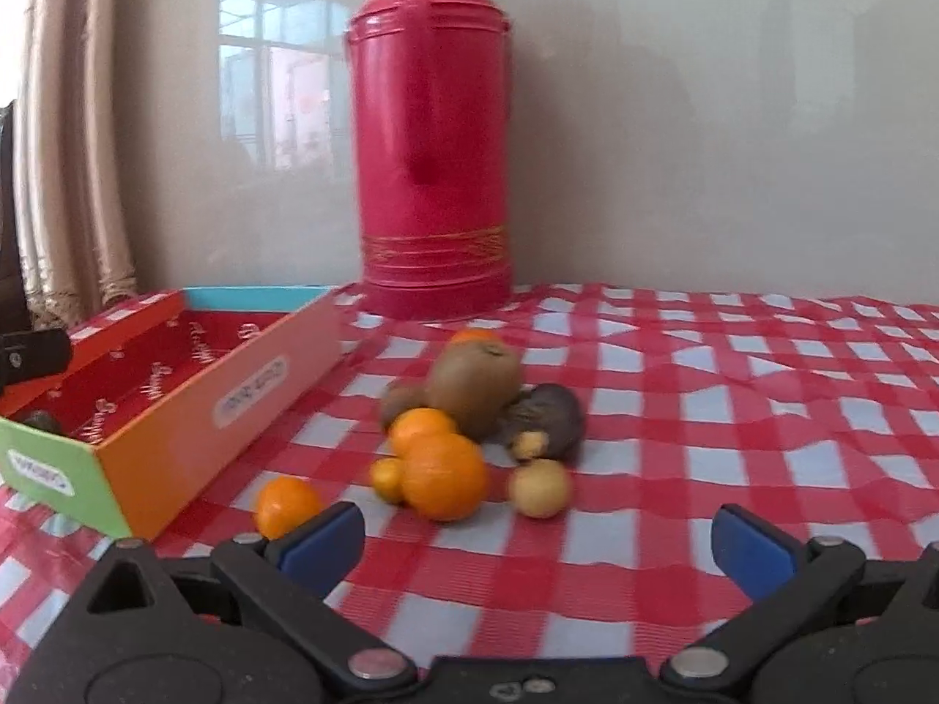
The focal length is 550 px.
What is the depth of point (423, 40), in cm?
34.2
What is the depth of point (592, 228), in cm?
56.7
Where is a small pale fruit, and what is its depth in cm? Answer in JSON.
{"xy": [539, 488], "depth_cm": 22.5}
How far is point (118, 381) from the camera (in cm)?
32.4
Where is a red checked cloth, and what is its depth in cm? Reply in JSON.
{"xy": [893, 429], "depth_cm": 28.6}
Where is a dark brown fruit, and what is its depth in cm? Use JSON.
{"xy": [405, 395], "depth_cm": 28.6}
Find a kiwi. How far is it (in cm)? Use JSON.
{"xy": [474, 379], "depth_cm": 26.8}
